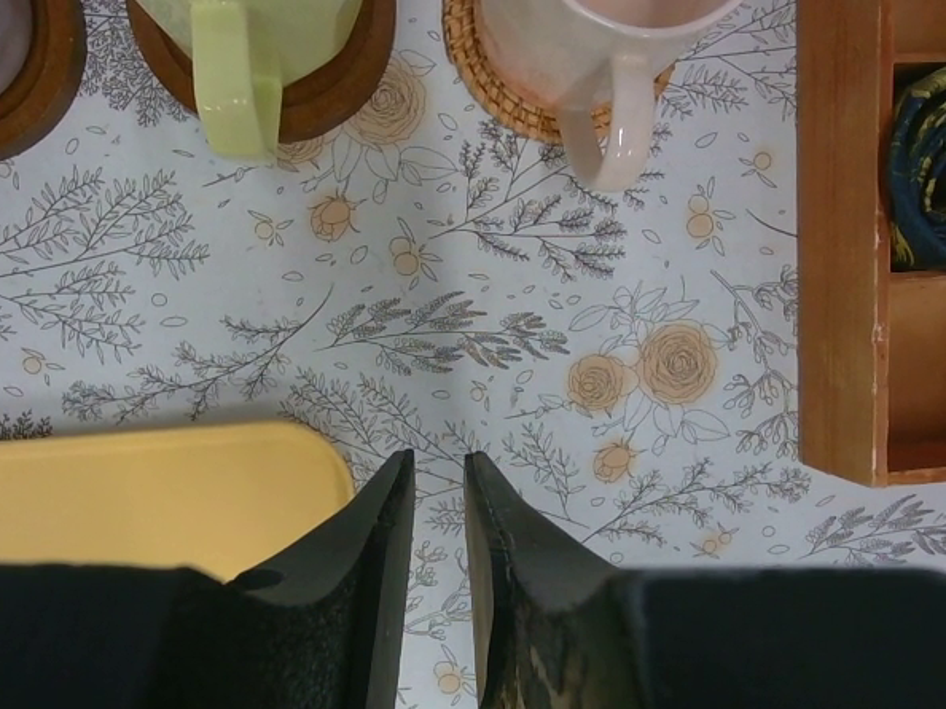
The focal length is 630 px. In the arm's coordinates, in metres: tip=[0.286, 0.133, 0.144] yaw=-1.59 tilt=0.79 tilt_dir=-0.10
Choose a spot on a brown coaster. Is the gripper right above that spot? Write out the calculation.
Brown coaster: pixel (333, 88)
Spot straight below the gripper: (419, 405)
Gap right in the picture ≈ -0.036 m
Gap up in the picture ≈ 0.134 m
Picture right, in the arm's axes = (cos(yaw), sin(yaw)) = (cos(-1.59), sin(-1.59)) = (-0.019, -1.000)
Picture up, in the arm's axes = (-sin(yaw), cos(yaw)) = (1.000, -0.019)
Move = gap right × picture right + gap up × picture up = -0.036 × (-0.019, -1.000) + 0.134 × (1.000, -0.019) = (0.135, 0.033) m
Goal = tip + move = (0.286, 0.133) + (0.135, 0.033) = (0.421, 0.166) m
Distance to move = √(0.135² + 0.033²) = 0.139 m
Lined up (within 0.02 m)? 0.139 ≥ 0.02, so no
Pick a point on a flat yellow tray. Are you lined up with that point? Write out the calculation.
Flat yellow tray: pixel (118, 494)
Spot straight below the gripper: (419, 405)
Gap right in the picture ≈ -0.134 m
Gap up in the picture ≈ -0.039 m
Picture right, in the arm's axes = (cos(yaw), sin(yaw)) = (cos(-1.59), sin(-1.59)) = (-0.019, -1.000)
Picture up, in the arm's axes = (-sin(yaw), cos(yaw)) = (1.000, -0.019)
Move = gap right × picture right + gap up × picture up = -0.134 × (-0.019, -1.000) + (-0.039) × (1.000, -0.019) = (-0.036, 0.135) m
Goal = tip + move = (0.286, 0.133) + (-0.036, 0.135) = (0.250, 0.268) m
Distance to move = √((-0.036)² + 0.135²) = 0.140 m
Lined up (within 0.02 m)? 0.140 ≥ 0.02, so no
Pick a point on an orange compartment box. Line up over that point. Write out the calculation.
Orange compartment box: pixel (840, 241)
Spot straight below the gripper: (419, 405)
Gap right in the picture ≈ 0.182 m
Gap up in the picture ≈ 0.073 m
Picture right, in the arm's axes = (cos(yaw), sin(yaw)) = (cos(-1.59), sin(-1.59)) = (-0.019, -1.000)
Picture up, in the arm's axes = (-sin(yaw), cos(yaw)) = (1.000, -0.019)
Move = gap right × picture right + gap up × picture up = 0.182 × (-0.019, -1.000) + 0.073 × (1.000, -0.019) = (0.070, -0.183) m
Goal = tip + move = (0.286, 0.133) + (0.070, -0.183) = (0.356, -0.050) m
Distance to move = √(0.070² + (-0.183)²) = 0.196 m
Lined up to begin with (within 0.02 m)? 0.196 ≥ 0.02, so no
